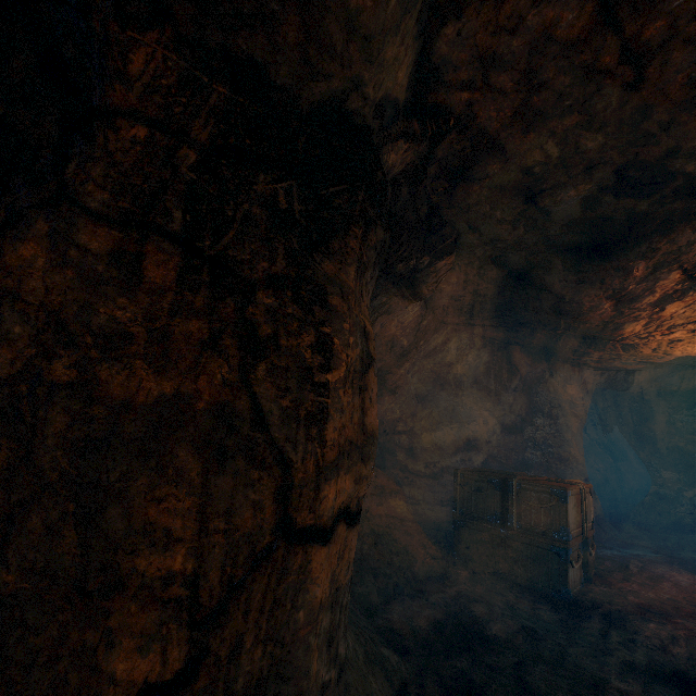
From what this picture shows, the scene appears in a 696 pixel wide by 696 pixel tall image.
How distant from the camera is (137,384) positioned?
191 centimetres

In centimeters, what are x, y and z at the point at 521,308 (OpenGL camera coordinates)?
(343, 78, -688)

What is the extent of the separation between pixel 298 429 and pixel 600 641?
528cm

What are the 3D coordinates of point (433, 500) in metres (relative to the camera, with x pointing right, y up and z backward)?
(2.38, -4.26, -9.70)

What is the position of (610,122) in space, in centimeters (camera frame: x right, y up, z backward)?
(239, 205, -316)

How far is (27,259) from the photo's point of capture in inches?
79.2

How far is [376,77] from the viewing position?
2387mm

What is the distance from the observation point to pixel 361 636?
135 inches

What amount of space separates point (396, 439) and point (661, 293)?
6428 mm

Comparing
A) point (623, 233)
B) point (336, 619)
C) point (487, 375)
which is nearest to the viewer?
point (336, 619)

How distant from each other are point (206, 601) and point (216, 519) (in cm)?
35

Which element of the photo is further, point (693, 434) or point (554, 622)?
point (693, 434)

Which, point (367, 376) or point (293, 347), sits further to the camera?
point (367, 376)

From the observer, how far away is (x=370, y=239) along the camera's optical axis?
2.80 m

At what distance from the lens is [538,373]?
10938 millimetres

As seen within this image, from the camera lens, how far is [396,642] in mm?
4012

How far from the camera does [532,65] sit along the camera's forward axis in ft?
9.08

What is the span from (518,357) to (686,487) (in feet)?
30.3

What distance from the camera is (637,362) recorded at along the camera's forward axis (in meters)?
9.04

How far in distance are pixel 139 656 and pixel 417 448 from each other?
882 cm

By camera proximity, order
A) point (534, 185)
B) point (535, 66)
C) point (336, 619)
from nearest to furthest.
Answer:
point (336, 619), point (535, 66), point (534, 185)

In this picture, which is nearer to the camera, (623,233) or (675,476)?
(623,233)

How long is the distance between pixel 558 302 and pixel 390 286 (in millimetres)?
2998
